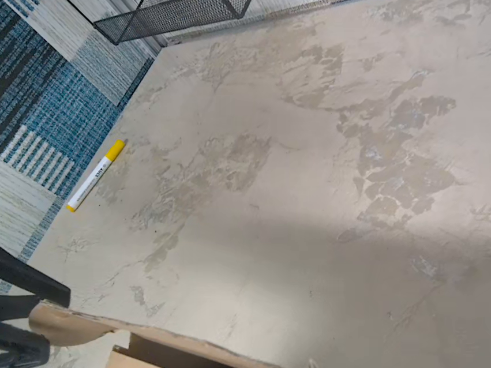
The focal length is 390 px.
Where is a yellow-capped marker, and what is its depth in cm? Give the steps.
Pixel: (98, 174)
Edges: (68, 210), (123, 140)
Apparent size = √((123 − 68)² + (210 − 140)²) = 89 px
Real size ≈ 14.4 cm
Distance from the camera = focal length × real size / apparent size = 390 × 14.4 / 89 = 63.1 cm
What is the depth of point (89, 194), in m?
0.67
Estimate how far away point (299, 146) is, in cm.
46.4
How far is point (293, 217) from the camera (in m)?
0.42
